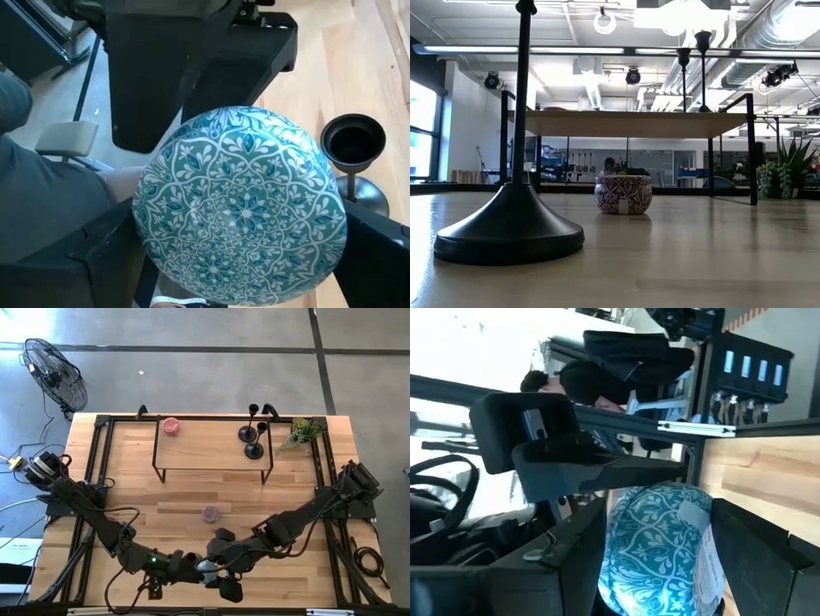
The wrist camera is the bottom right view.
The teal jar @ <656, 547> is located 0.7 inches from the end effector's fingertips.
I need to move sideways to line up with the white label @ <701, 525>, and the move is 0.5 inches right.
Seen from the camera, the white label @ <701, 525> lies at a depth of 4.0 inches.
